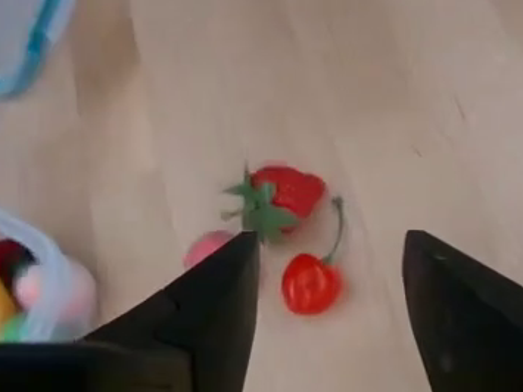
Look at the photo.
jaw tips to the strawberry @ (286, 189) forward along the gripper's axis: 3.7 inches
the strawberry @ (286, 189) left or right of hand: Left
